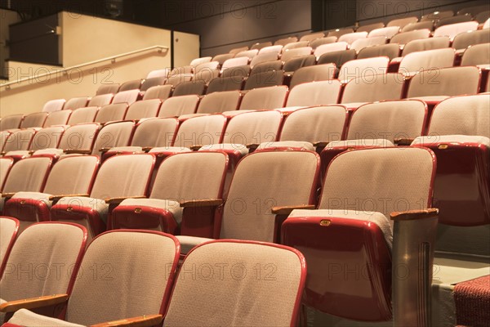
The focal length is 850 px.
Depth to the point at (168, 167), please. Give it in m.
Approximately 4.737 m.
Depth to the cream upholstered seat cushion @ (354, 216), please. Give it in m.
Approximately 3.367 m.
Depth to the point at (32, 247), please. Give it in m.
Approximately 3.799 m.
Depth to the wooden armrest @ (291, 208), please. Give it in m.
Approximately 3.759 m.
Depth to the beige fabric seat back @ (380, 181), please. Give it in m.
Approximately 3.767 m.
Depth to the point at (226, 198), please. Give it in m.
Approximately 4.371 m.
